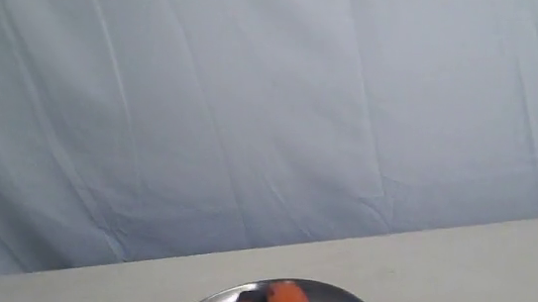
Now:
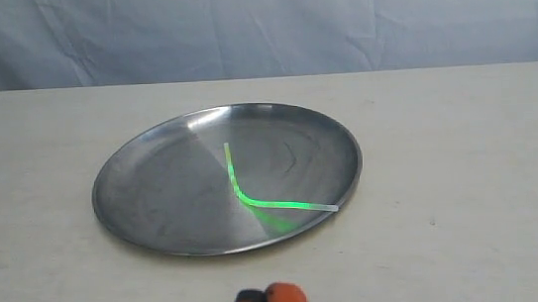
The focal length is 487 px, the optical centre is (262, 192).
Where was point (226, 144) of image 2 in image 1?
out of view
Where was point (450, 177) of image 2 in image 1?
out of view
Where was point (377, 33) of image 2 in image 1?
[387, 193]
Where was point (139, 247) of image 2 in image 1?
out of view
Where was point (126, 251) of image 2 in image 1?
out of view
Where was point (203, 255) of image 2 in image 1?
out of view
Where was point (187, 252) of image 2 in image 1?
out of view
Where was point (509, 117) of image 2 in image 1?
[528, 282]
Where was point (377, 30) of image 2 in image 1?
[387, 190]
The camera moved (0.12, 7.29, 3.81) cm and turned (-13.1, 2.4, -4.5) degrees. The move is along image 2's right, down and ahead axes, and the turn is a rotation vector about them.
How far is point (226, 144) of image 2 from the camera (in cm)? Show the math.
Match in image 1: out of view, so can't triangulate
Depth by eye ≈ 52.9 cm
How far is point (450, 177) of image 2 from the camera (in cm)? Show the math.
Match in image 1: out of view, so can't triangulate
Depth by eye ≈ 43.7 cm
